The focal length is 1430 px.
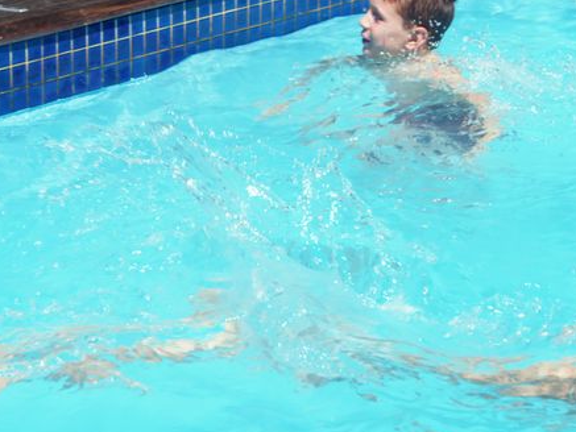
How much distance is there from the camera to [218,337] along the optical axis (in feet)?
14.6

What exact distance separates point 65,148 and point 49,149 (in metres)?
0.07

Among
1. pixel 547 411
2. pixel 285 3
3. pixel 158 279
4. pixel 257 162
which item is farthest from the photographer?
pixel 285 3

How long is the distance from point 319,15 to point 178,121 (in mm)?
1714

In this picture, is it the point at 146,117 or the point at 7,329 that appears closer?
the point at 7,329

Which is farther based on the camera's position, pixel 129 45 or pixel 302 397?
pixel 129 45

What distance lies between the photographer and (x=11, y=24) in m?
6.53

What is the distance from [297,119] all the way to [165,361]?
2.34m

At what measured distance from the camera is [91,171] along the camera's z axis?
589cm

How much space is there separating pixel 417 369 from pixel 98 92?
3.11 meters

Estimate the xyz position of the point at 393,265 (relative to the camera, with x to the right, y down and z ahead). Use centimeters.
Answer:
(37, 18, 509)

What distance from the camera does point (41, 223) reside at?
17.9ft

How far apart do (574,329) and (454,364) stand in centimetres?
56

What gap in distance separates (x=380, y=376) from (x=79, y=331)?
100 cm

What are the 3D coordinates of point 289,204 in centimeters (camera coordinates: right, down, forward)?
(0, -4, 547)

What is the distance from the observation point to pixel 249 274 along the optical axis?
478 centimetres

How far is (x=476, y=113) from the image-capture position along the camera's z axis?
618cm

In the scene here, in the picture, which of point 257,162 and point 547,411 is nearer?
point 547,411

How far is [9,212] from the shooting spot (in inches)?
218

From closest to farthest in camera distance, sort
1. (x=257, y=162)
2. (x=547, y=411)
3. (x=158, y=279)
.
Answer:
1. (x=547, y=411)
2. (x=158, y=279)
3. (x=257, y=162)

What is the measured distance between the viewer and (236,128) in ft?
21.1

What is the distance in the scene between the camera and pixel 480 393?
160 inches

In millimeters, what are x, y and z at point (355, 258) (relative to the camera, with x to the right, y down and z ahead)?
(237, 152, 5077)
